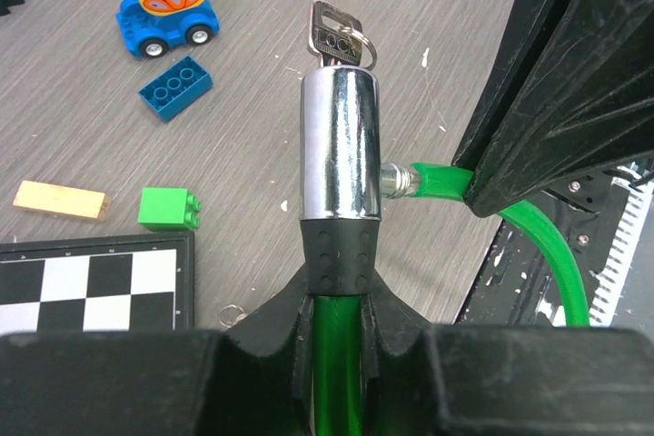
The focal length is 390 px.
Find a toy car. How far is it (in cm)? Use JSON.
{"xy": [163, 24], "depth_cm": 39.1}
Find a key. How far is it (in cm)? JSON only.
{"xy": [334, 45], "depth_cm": 10.1}
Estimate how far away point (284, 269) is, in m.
0.359
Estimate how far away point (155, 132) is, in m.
0.387
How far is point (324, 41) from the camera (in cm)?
10.0
